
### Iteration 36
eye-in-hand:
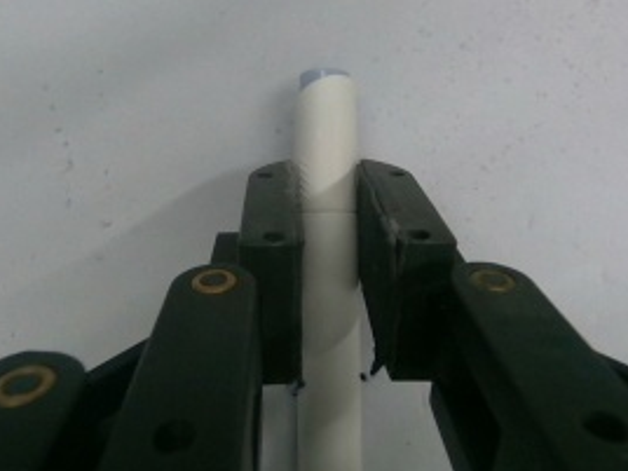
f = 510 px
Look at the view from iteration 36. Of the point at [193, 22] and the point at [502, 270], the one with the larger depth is the point at [193, 22].
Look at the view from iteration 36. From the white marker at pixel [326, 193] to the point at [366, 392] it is 0.044 m.

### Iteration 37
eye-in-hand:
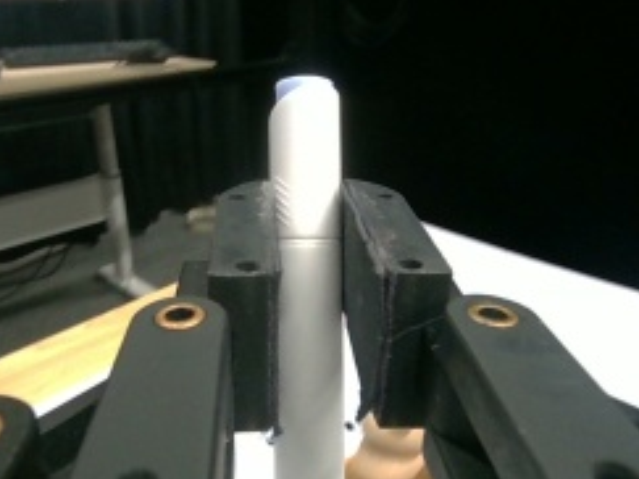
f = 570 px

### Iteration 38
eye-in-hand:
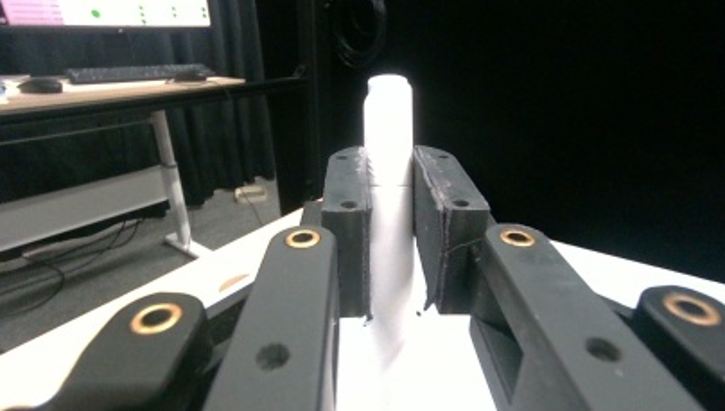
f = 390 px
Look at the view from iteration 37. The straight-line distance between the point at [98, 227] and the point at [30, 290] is 0.379 m.
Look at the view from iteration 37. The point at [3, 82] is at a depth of 1.096 m.
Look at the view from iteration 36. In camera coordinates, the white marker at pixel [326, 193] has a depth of 0.094 m.
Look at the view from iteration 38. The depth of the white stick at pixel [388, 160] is 0.108 m.
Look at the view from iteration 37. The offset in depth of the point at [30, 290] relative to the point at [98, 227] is -0.287 m.
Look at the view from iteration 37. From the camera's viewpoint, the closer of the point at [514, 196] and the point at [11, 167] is the point at [514, 196].
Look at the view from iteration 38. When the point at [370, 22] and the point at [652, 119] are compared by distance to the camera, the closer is the point at [652, 119].
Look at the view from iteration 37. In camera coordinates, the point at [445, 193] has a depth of 1.227 m.
